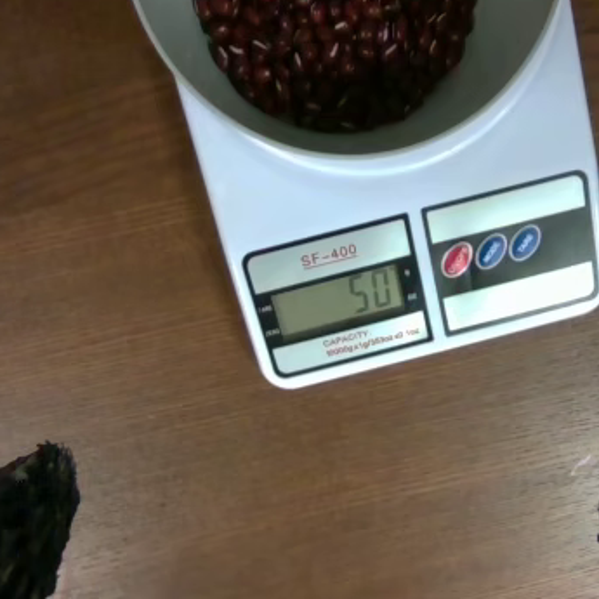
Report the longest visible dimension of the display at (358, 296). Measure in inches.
2.0 inches
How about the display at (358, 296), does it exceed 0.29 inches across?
yes
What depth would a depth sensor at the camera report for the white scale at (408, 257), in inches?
9.0 inches
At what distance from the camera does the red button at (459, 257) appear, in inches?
9.1 inches
